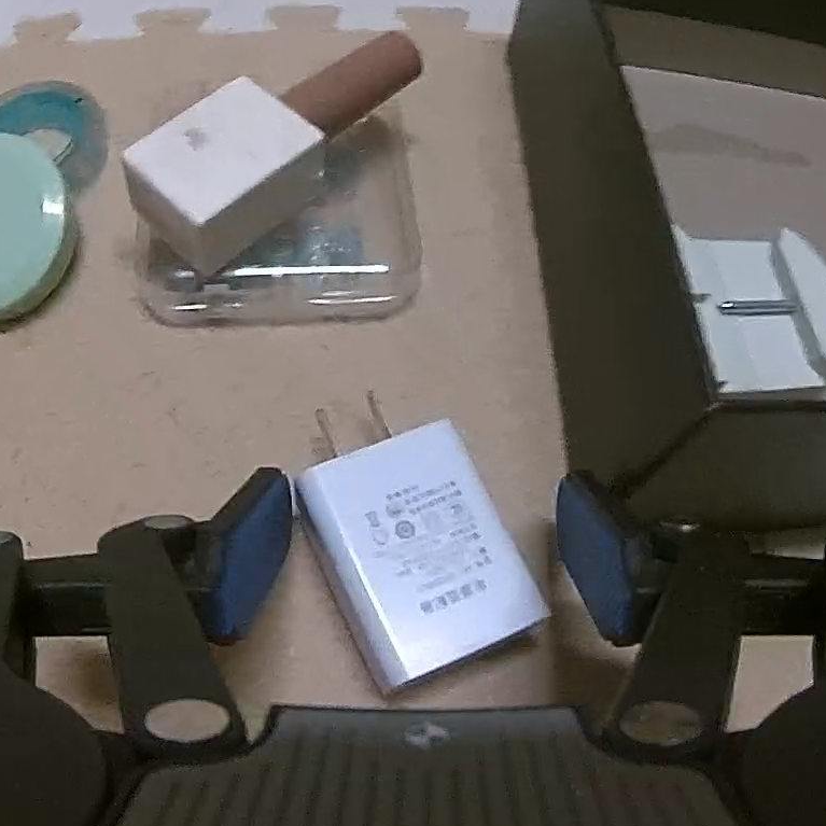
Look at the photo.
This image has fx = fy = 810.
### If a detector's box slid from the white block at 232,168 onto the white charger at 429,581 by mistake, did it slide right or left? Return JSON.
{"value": "right"}

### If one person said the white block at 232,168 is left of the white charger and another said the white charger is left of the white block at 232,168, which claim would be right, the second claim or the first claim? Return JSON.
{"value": "the first claim"}

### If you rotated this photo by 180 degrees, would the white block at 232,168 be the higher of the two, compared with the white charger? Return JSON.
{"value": "no"}

